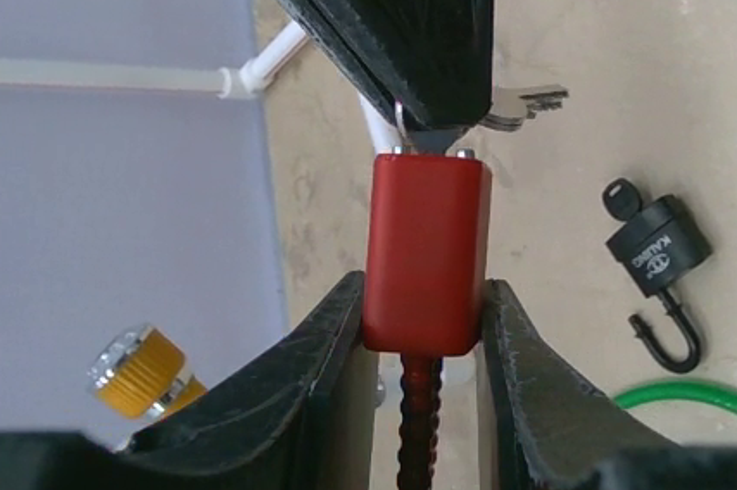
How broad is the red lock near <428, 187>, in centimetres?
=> Looks like 1.7 centimetres.
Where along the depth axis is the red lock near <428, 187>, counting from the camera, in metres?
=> It's 0.111 metres away.
